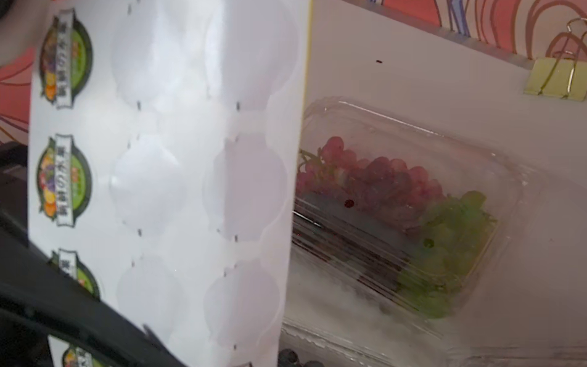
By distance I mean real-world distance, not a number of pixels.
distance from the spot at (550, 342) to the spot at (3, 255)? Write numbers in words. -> three hundred ninety-two millimetres
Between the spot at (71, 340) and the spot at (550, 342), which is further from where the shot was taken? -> the spot at (550, 342)
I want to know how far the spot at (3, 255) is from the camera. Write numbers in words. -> ninety-eight millimetres
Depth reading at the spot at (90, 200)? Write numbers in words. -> one hundred three millimetres
